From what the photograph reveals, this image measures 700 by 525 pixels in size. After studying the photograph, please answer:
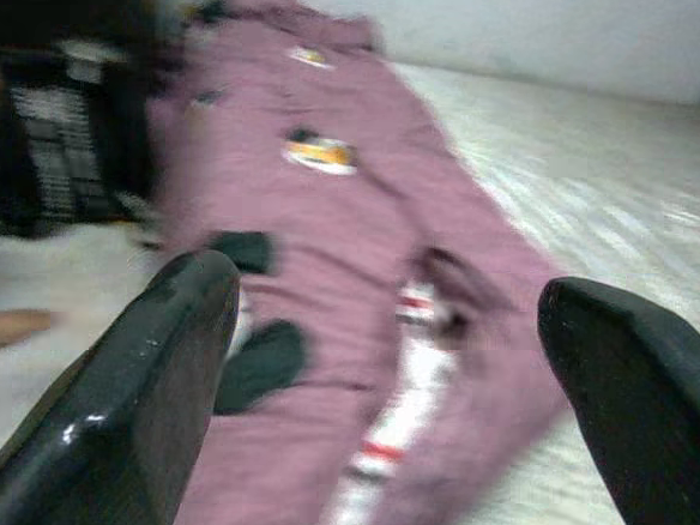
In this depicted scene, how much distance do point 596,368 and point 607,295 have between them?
0.50 inches

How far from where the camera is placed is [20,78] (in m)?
0.944

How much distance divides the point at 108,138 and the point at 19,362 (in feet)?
1.626

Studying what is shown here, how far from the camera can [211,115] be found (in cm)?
81.6

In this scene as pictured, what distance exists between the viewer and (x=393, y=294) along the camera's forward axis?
0.489 meters

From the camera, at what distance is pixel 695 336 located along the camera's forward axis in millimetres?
68

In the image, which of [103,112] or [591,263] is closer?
[591,263]

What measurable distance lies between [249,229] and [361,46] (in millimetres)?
895

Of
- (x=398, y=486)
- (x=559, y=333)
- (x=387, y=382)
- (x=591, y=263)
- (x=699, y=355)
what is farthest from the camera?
(x=591, y=263)

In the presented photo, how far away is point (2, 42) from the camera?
903 mm

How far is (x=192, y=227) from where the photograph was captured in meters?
0.588

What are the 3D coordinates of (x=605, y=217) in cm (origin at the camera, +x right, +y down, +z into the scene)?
(43.0, -7.6, 80.5)

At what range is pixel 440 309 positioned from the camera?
1.350 feet

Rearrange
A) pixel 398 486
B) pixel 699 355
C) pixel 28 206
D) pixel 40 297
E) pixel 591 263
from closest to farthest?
pixel 699 355 < pixel 398 486 < pixel 591 263 < pixel 40 297 < pixel 28 206

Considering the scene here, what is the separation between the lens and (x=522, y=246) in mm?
599

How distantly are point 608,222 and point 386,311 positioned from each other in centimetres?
52.1

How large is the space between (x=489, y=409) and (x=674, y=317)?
0.258 m

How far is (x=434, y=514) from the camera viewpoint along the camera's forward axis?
10.69 inches

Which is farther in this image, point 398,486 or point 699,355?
point 398,486

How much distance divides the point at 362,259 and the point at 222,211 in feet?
0.606

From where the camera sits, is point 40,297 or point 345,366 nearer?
point 345,366

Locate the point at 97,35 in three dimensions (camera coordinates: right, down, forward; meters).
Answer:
(-0.490, -0.441, 0.940)

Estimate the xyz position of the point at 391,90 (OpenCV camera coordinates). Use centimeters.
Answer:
(8.9, -37.6, 105.2)
